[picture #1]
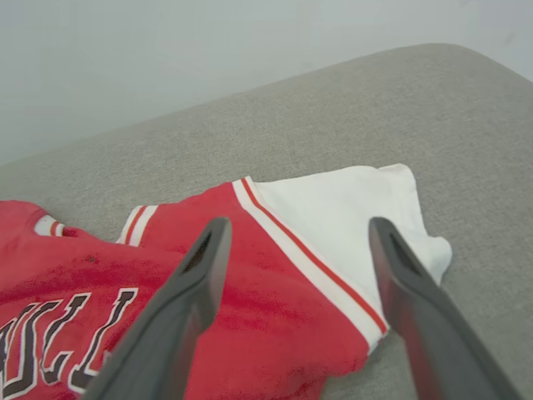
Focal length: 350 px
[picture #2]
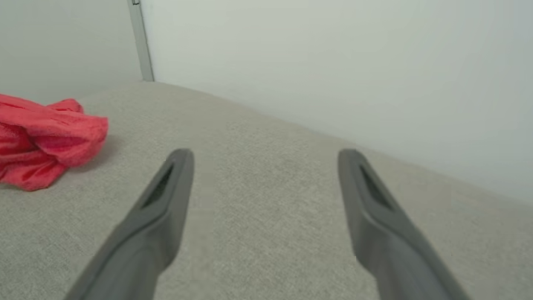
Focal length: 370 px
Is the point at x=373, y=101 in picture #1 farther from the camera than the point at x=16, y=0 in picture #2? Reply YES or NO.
NO

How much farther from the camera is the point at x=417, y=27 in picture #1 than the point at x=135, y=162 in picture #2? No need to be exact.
16 cm

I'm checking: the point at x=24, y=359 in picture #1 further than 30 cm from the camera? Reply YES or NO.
NO

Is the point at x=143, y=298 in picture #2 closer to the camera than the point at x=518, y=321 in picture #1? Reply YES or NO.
YES

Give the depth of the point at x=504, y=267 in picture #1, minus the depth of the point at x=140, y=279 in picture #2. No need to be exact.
12 cm

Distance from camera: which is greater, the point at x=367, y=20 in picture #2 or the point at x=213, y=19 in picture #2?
The point at x=213, y=19 in picture #2

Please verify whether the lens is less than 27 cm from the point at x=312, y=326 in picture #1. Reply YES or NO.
YES

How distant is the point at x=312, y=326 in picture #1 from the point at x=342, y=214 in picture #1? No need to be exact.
Approx. 8 cm

